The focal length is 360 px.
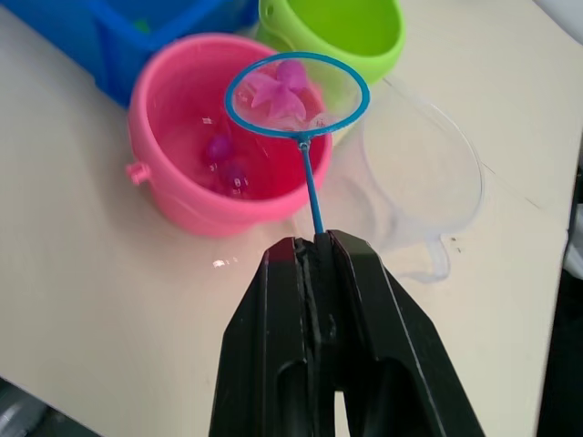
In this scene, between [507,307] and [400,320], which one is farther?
[507,307]

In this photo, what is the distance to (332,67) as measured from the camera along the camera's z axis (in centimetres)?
20.2

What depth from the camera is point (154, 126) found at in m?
0.224

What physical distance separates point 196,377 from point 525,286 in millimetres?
325

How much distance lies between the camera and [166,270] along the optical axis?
9.06 inches

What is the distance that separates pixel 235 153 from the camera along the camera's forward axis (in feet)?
0.840

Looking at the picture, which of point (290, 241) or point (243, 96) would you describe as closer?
point (290, 241)

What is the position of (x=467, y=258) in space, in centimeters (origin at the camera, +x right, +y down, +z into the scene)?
(16.6, 4.0, 33.4)

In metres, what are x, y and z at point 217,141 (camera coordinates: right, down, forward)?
(-0.052, -0.052, 0.252)

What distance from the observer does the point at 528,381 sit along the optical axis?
314 mm

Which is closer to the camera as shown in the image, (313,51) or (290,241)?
(290,241)

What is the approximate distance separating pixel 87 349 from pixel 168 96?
0.516ft

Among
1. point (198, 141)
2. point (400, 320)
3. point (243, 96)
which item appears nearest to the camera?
point (400, 320)

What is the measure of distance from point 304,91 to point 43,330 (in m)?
0.199

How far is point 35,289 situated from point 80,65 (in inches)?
6.28

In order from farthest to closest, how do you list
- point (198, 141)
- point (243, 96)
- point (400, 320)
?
point (198, 141) > point (243, 96) > point (400, 320)

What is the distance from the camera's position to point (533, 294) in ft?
1.163

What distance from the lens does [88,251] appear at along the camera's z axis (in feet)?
0.716

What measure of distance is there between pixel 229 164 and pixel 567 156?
0.475m

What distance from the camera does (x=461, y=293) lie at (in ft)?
1.036

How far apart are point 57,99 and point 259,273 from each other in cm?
24.5

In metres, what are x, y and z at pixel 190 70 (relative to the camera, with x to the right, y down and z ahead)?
(-0.060, -0.087, 0.213)

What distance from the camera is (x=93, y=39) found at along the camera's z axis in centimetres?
21.8
